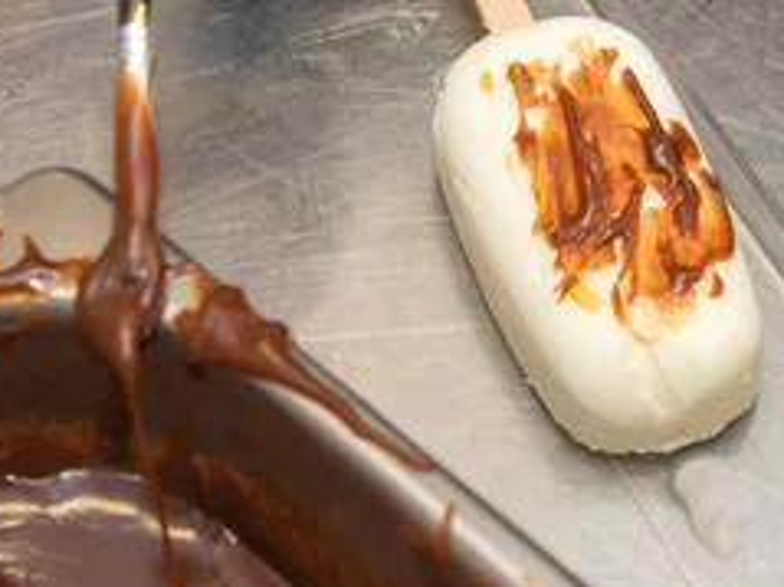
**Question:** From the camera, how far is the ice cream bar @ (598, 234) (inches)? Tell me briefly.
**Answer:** The ice cream bar @ (598, 234) appears at a camera distance of 18.5 in.

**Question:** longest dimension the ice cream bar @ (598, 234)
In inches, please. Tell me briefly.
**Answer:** The longest side of the ice cream bar @ (598, 234) is approximately 3.1 in.

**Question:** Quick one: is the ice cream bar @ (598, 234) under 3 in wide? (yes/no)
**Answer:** Yes

